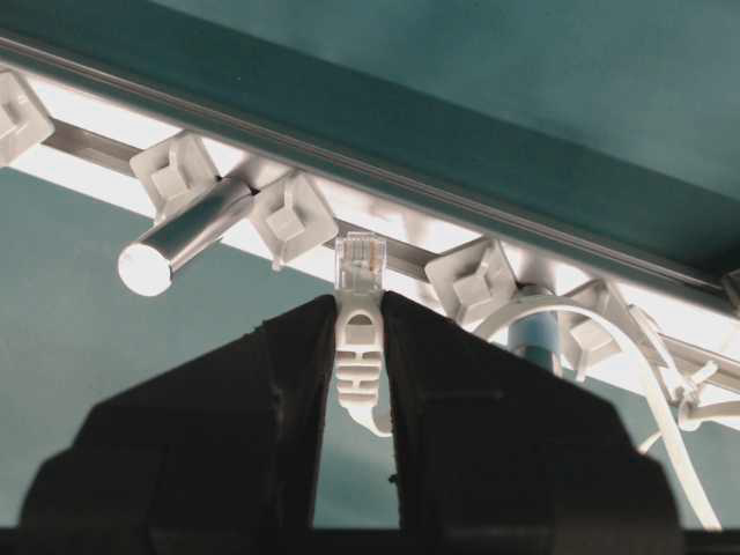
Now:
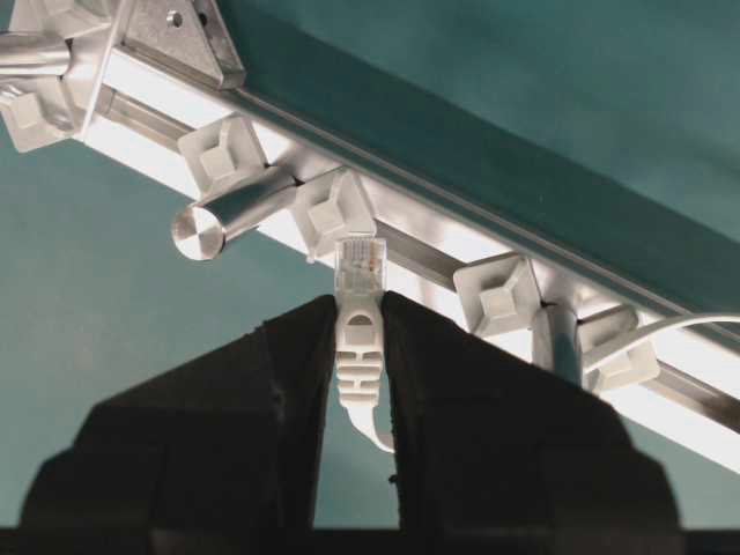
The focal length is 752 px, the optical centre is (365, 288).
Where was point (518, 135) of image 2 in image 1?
[202, 28]
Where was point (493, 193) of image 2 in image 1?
[194, 89]
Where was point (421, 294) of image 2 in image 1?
[114, 190]
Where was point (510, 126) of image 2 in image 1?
[193, 20]
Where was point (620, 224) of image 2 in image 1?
[311, 101]
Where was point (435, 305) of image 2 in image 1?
[128, 199]
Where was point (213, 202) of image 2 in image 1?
moved
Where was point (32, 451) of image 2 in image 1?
out of view
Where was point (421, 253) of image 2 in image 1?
[109, 152]
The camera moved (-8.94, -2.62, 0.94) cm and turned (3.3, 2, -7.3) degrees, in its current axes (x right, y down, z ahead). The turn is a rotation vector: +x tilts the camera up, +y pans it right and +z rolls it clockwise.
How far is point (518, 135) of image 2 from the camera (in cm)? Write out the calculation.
Same point in image 1: (202, 28)
Lens distortion: small
With the camera's turn undone = (202, 28) rotated by (-3.3, -2, 7.3) degrees = (209, 54)
Shift in x = 209 - 518 = -309 px
Pixels from centre = 209 - 365 = -156 px
Depth = (focal length × move right - pixels from centre × move ahead) / shift = (752 × (-8.94) - (-156) × 0.94) / (-309) = (-6722.88 - (-146.64)) / (-309) = -6576.24 / (-309) = 21.3 cm
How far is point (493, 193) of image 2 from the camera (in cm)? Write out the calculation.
Same point in image 1: (194, 89)
Lens distortion: small
With the camera's turn undone = (194, 89) rotated by (-3.3, -2, 7.3) degrees = (193, 112)
Shift in x = 193 - 493 = -300 px
Pixels from centre = 193 - 365 = -172 px
Depth = (focal length × move right - pixels from centre × move ahead) / shift = (752 × (-8.94) - (-172) × 0.94) / (-300) = (-6722.88 - (-161.68)) / (-300) = -6561.2 / (-300) = 21.9 cm
